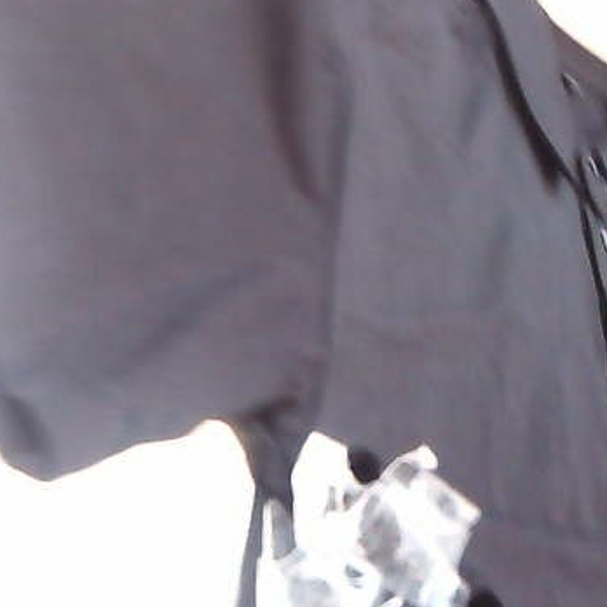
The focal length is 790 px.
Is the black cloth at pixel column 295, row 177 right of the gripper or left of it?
Right
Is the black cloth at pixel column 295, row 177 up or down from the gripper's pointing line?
Down
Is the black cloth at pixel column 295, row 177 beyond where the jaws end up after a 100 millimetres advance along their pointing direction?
Yes
